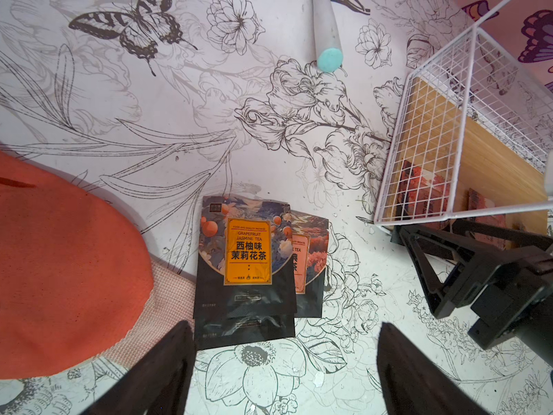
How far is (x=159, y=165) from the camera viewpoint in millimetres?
195

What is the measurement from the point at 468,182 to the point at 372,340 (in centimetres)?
22.0

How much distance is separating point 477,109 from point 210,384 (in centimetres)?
45.7

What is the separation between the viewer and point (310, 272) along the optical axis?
22.0 centimetres

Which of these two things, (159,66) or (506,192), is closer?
(159,66)

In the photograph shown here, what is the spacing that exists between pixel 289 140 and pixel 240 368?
0.642 ft

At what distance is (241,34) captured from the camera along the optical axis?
0.231m

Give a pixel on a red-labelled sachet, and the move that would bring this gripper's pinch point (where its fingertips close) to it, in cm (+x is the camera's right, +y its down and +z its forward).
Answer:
(311, 265), offset (2.9, 0.3, 12.5)

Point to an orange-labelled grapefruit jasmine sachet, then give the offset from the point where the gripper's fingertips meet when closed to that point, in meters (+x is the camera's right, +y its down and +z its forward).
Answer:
(248, 251), offset (-0.027, -0.015, 0.094)

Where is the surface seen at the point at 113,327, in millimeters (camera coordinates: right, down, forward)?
(-108, 75, 162)

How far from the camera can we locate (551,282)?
0.145 metres

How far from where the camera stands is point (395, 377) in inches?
3.23

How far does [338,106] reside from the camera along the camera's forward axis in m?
0.255

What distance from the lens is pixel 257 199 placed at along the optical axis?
216 mm

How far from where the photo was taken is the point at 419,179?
9.93 inches

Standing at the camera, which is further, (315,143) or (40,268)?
(315,143)

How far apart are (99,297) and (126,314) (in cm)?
2.3

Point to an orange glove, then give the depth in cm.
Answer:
(48, 269), 15.6 cm

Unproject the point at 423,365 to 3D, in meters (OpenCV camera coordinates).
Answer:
(0.044, 0.044, 0.068)
